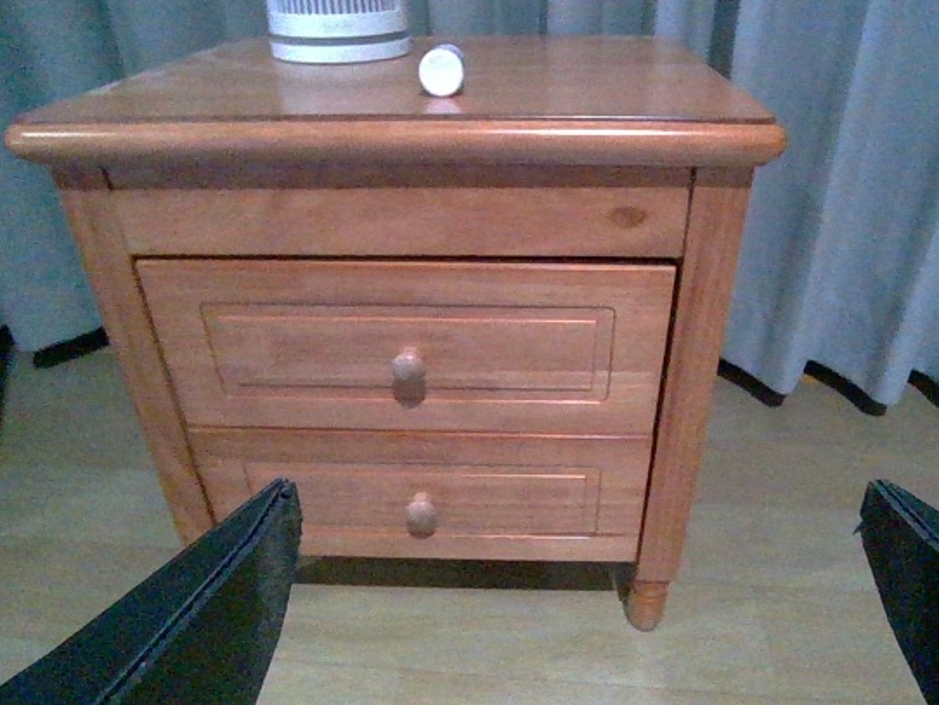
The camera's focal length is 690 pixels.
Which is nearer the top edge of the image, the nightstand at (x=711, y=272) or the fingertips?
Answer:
The nightstand at (x=711, y=272) is closer to the top edge than the fingertips.
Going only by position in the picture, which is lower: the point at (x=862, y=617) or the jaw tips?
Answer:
In the picture, the point at (x=862, y=617) appears lower than the jaw tips.
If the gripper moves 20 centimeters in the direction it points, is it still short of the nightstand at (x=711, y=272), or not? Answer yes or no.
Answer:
yes
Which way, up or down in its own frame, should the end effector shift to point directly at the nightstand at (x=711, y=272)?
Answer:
It's down.
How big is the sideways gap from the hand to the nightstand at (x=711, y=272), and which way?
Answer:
From here, 12.0 centimeters to the right.
